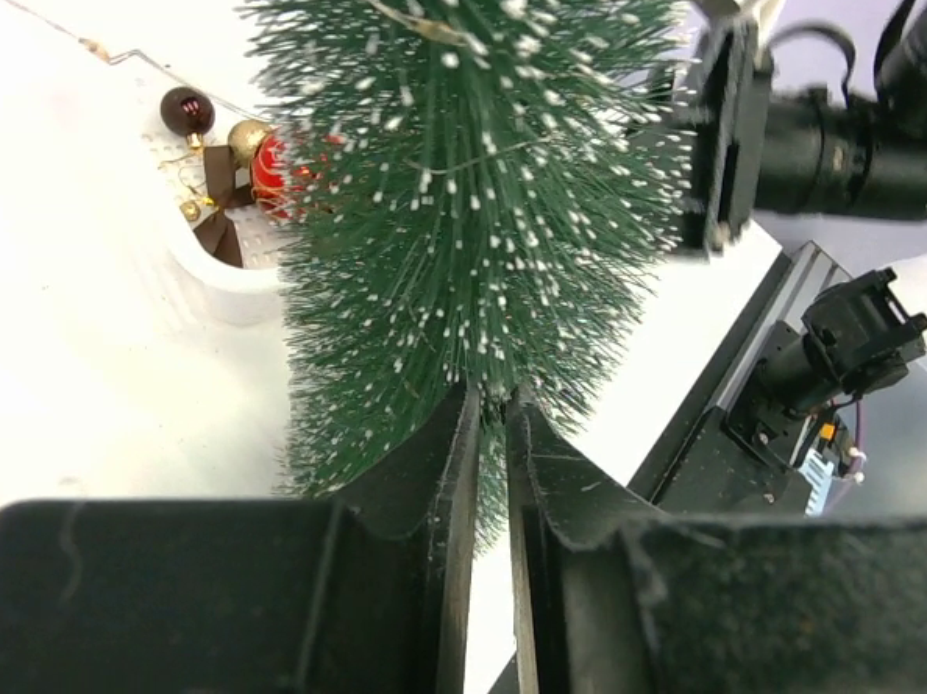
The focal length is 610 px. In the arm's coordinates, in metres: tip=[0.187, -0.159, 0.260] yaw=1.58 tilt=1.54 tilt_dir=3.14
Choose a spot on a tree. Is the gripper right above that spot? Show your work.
Tree: pixel (483, 234)
Where the gripper would land: (313, 613)
Error right in the image: about -0.014 m, after correcting for the viewing angle (in raw pixels, the point is right of the landing spot)
Error up in the image: about 0.024 m
Image right, in the arm's axes = (cos(yaw), sin(yaw)) = (cos(1.58), sin(1.58)) = (-0.009, 1.000)
Image up, in the arm's axes = (-sin(yaw), cos(yaw)) = (-1.000, -0.009)
Move = error right * image right + error up * image up = -0.014 * (-0.009, 1.000) + 0.024 * (-1.000, -0.009) = (-0.024, -0.014) m
Goal = tip + move = (0.187, -0.159) + (-0.024, -0.014) = (0.163, -0.173) m
Length of the move = sqrt((-0.024)^2 + (-0.014)^2) = 0.028 m
Lined up (within 0.02 m)? 0.028 >= 0.02, so no
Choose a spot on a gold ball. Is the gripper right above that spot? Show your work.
Gold ball: pixel (247, 136)
Where the gripper would land: (313, 613)
Error right in the image: about -0.113 m
Error up in the image: about 0.303 m
Image right, in the arm's axes = (cos(yaw), sin(yaw)) = (cos(1.58), sin(1.58)) = (-0.009, 1.000)
Image up, in the arm's axes = (-sin(yaw), cos(yaw)) = (-1.000, -0.009)
Move = error right * image right + error up * image up = -0.113 * (-0.009, 1.000) + 0.303 * (-1.000, -0.009) = (-0.302, -0.116) m
Goal = tip + move = (0.187, -0.159) + (-0.302, -0.116) = (-0.115, -0.275) m
Length of the move = sqrt((-0.302)^2 + (-0.116)^2) = 0.324 m
Lined up (within 0.02 m)? 0.324 >= 0.02, so no
